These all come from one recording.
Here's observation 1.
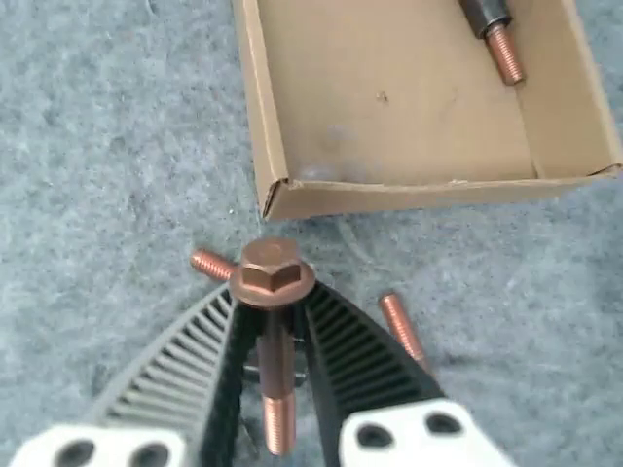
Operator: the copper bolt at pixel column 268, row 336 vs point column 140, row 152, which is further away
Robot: point column 140, row 152
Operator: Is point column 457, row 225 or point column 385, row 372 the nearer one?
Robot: point column 385, row 372
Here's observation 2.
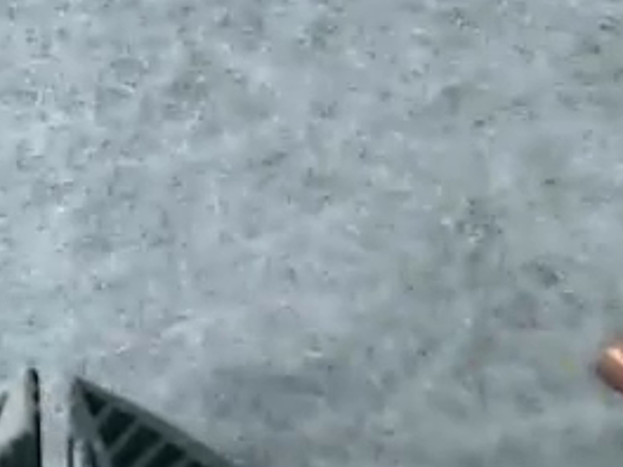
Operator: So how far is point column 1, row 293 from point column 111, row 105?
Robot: 4.3 centimeters
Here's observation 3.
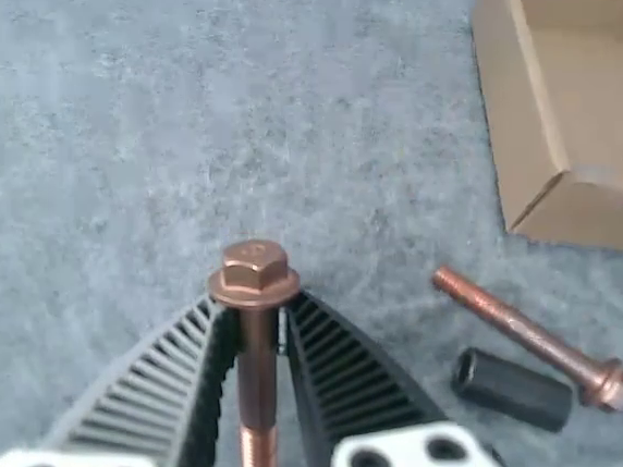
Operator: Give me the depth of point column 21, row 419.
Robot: 14.9 centimeters
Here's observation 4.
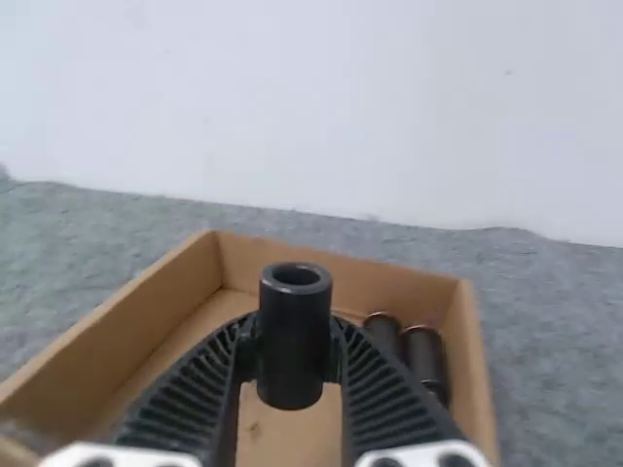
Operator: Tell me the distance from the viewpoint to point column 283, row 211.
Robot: 41.6 centimeters
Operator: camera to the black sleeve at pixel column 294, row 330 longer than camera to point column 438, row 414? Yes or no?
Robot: yes
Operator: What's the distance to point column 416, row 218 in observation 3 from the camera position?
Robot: 20.0 centimeters
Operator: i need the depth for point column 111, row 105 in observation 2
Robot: 19.9 centimeters
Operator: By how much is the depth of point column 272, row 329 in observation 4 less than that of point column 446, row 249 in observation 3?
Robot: 8.1 centimeters
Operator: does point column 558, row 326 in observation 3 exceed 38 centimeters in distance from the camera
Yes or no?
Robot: no
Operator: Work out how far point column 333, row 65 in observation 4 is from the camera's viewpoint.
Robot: 33.9 centimeters
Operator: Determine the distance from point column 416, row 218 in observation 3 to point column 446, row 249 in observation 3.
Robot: 1.7 centimeters
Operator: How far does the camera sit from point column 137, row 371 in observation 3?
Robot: 9.7 centimeters
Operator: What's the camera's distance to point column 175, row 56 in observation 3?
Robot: 22.1 centimeters
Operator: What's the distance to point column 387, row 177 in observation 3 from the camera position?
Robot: 20.7 centimeters
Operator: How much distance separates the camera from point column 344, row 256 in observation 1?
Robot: 17.3 centimeters
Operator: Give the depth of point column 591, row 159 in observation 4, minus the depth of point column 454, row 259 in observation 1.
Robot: 17.0 centimeters
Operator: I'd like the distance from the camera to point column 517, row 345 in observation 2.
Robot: 19.8 centimeters
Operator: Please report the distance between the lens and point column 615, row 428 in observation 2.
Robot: 19.4 centimeters
